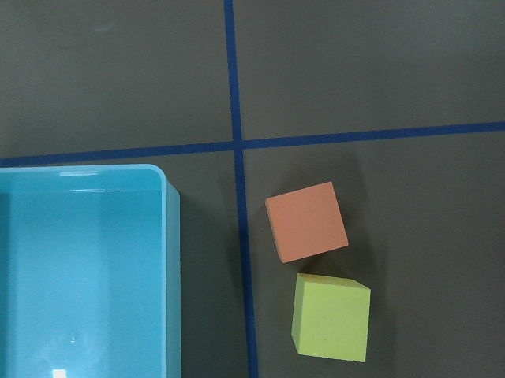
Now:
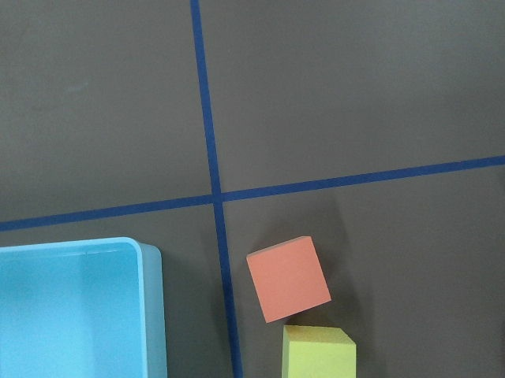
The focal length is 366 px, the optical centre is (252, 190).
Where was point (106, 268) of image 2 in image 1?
[124, 208]
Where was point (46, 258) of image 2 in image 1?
[66, 194]
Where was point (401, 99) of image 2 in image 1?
[428, 57]
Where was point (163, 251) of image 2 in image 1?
[182, 195]
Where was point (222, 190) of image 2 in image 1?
[243, 138]
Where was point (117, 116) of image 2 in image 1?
[142, 58]
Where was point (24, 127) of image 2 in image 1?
[49, 64]
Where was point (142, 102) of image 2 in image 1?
[167, 46]
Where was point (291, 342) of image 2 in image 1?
[306, 284]
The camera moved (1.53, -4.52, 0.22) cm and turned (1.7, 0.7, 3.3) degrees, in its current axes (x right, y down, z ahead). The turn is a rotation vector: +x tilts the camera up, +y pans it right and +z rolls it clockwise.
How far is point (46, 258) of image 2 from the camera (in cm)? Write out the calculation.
Same point in image 1: (66, 194)
Lens distortion: small
With the camera's turn undone = (66, 194) rotated by (-1.7, -0.7, -3.3) degrees = (61, 216)
Parallax in y = 216 − 258 = -42 px
Pixels from centre = 216 − 190 = 26 px
Depth = (focal length × move down − pixels from centre × move ahead) / parallax = (366 × (-4.52) − 26 × 0.22) / (-42) = (-1654.32 − 5.72) / (-42) = -1660.04 / (-42) = 39.5 cm
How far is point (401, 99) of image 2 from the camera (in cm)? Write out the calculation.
Same point in image 1: (428, 57)
Lens distortion: small
With the camera's turn undone = (428, 57) rotated by (-1.7, -0.7, -3.3) degrees = (413, 60)
Parallax in y = 60 − 99 = -39 px
Pixels from centre = 60 − 190 = -130 px
Depth = (focal length × move down − pixels from centre × move ahead) / parallax = (366 × (-4.52) − (-130) × 0.22) / (-39) = (-1654.32 − (-28.6)) / (-39) = -1625.72 / (-39) = 41.7 cm
